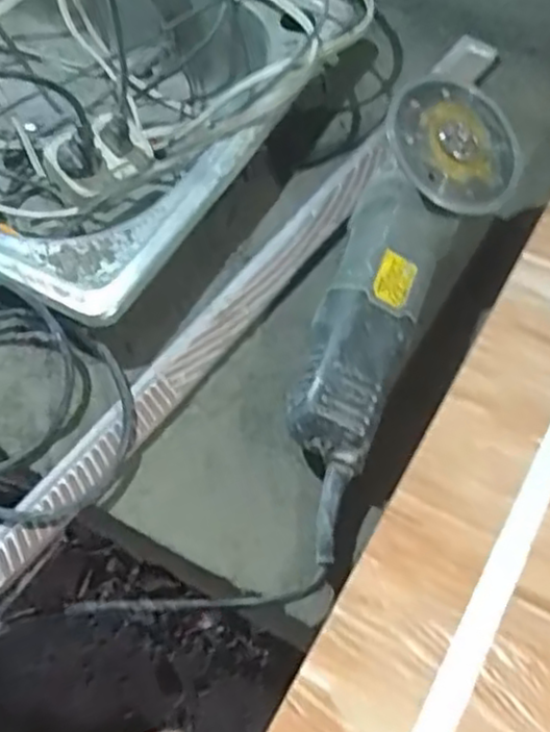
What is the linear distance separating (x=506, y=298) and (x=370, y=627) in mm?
235

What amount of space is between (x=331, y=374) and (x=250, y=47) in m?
0.432

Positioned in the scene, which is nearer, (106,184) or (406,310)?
(406,310)

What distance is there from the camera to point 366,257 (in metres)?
0.494

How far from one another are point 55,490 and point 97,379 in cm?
8.8

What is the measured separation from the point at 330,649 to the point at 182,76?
59.7cm

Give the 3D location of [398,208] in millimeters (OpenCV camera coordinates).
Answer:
(82, -105, 497)

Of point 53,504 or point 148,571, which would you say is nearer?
point 53,504

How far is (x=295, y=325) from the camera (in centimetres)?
54.4

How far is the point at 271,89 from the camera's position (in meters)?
0.578

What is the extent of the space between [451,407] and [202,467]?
164 millimetres

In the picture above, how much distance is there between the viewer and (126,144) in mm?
623

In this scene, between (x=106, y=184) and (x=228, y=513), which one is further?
(x=106, y=184)

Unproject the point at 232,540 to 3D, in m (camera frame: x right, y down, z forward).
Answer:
(-0.026, 0.108, 0.460)

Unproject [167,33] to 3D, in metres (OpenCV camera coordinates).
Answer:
(-0.102, -0.313, 0.711)

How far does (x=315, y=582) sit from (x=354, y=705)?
0.077m

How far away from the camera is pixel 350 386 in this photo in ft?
1.474

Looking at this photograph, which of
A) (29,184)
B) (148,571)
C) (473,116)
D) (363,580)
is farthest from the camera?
(148,571)

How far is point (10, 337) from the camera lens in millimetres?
525

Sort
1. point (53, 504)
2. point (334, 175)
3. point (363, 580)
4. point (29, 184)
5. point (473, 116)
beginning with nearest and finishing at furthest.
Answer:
point (363, 580) < point (53, 504) < point (473, 116) < point (334, 175) < point (29, 184)

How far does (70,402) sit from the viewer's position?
0.495 metres

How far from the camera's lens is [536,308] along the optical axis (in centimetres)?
48.9

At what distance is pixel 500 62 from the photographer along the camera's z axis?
0.687 metres
